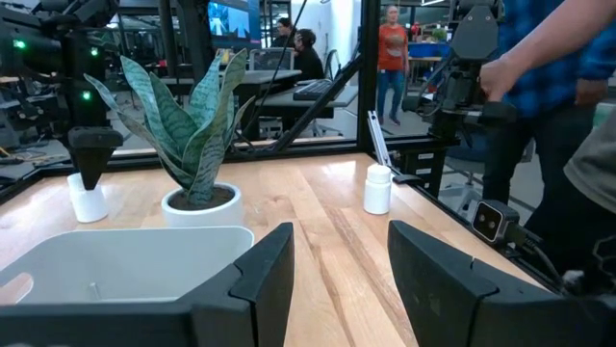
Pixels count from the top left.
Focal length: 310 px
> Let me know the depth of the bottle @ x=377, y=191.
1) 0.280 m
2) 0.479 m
2
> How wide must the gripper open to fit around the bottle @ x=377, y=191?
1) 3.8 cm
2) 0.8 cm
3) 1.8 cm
1
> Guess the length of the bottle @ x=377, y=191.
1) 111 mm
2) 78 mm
2
